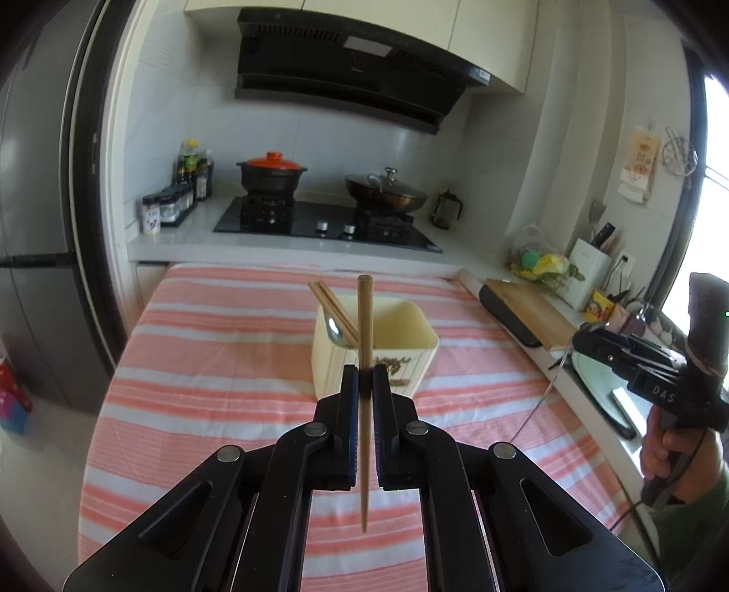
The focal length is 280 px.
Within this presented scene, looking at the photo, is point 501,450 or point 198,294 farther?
point 198,294

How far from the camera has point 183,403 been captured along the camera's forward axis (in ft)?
1.073

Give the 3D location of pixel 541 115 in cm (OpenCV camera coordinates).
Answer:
(66.7, -68.9, 71.3)

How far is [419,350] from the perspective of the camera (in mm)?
367

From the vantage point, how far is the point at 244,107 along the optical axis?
2.920ft

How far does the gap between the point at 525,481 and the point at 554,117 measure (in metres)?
1.234

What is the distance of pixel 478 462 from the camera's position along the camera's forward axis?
0.220 feet

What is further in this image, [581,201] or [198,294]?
[581,201]

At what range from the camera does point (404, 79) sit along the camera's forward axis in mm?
831

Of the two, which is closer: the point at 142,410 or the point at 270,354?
the point at 142,410

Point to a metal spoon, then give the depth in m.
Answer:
(335, 330), 0.379 m

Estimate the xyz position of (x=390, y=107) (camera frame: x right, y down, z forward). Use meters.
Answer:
(0.117, -0.809, 0.970)

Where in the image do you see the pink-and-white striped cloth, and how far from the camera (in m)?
[205, 364], 0.399 m

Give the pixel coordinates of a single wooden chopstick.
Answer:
(365, 319)

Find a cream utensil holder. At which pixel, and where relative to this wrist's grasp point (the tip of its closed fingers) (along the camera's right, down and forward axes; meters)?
(401,351), offset (0.051, 0.030, 0.228)

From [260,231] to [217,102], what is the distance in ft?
2.294

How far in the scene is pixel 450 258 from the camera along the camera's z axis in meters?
0.934

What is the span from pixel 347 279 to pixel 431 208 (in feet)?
2.761

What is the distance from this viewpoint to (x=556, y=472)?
0.335 meters

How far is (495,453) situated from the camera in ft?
0.209

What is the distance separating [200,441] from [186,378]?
113 mm
